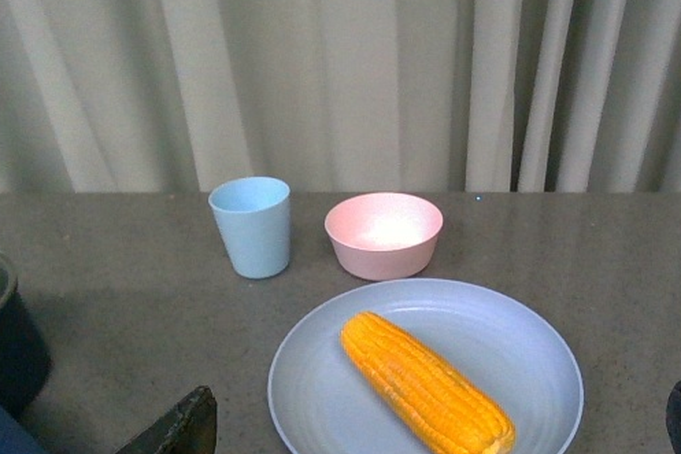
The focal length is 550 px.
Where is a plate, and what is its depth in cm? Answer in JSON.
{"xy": [532, 353], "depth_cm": 42.6}
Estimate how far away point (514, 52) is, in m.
0.590
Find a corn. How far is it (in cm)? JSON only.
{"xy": [425, 392], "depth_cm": 35.3}
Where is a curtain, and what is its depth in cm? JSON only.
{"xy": [396, 63], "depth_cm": 59.9}
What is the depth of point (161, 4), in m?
0.597
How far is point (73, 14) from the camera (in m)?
0.588
